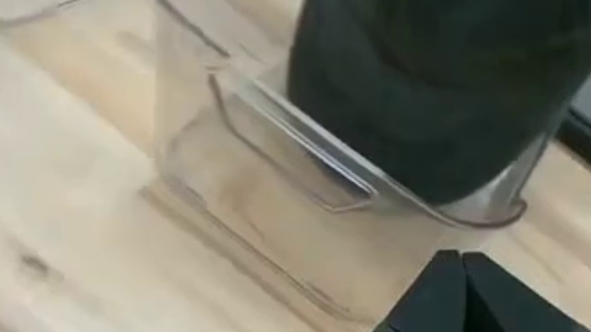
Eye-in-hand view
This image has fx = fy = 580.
[request] Could you estimate how far the dark grey hat @ <493, 8> is from the camera?
[reply] about 0.205 m
[request] The surface at <147, 199> is how far from the camera?
[reply] about 0.293 m
[request] Estimate depth: the surface at <406, 154>.
[reply] about 0.275 m
[request] Estimate the true distance between the bin @ <243, 132> and the dark grey hat @ <493, 8>.
[reply] about 0.167 m
[request] For this image, determine the depth of the bin @ <243, 132>.
[reply] about 0.333 m
[request] Work out how far the surface at <43, 104> is from the surface at <106, 249>.
[reply] about 0.088 m
